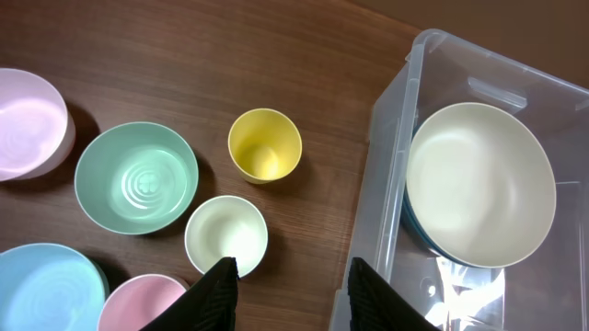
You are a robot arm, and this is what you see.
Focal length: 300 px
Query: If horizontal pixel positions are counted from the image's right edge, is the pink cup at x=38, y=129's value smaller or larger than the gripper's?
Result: Larger
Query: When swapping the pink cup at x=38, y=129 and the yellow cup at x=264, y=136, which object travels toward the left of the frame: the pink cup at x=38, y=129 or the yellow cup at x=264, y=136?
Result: The yellow cup
